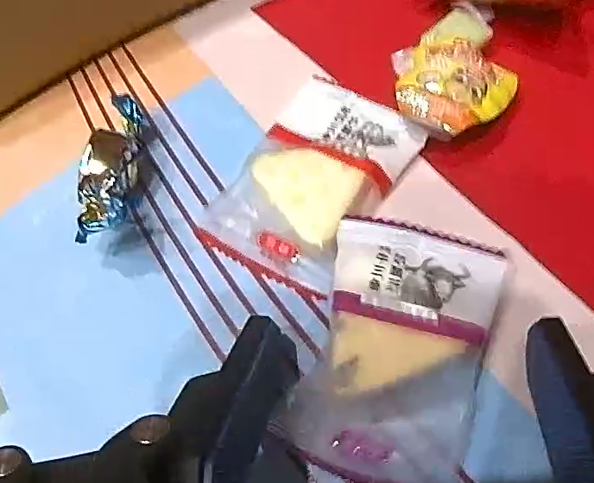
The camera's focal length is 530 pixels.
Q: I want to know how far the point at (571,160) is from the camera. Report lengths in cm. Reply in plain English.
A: The point at (571,160) has a depth from the camera of 14.2 cm.
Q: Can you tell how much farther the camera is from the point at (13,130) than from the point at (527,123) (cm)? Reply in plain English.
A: The extra depth of the point at (13,130) over the point at (527,123) is 3.9 cm.
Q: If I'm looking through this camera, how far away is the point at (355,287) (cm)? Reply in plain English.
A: The point at (355,287) appears at a camera distance of 12.2 cm.
